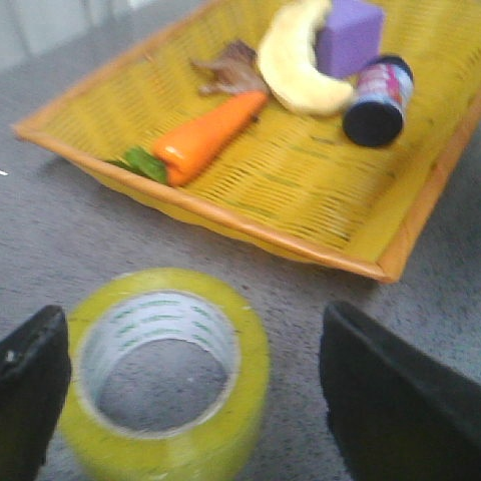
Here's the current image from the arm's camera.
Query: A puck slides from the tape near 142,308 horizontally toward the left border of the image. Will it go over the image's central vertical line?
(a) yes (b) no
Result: (b) no
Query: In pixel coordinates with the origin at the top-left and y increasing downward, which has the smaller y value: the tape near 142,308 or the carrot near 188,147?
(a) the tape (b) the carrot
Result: (b) the carrot
